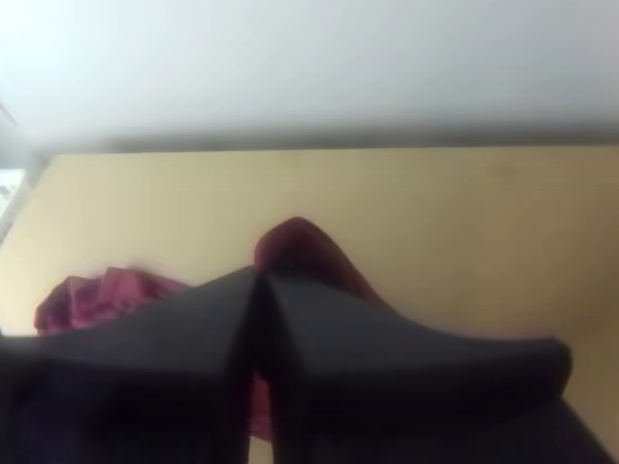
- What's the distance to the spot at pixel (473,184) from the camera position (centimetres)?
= 52.0
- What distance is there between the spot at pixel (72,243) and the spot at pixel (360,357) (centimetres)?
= 76.5
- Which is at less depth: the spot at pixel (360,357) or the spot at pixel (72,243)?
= spot at pixel (360,357)
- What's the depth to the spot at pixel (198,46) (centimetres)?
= 66.2
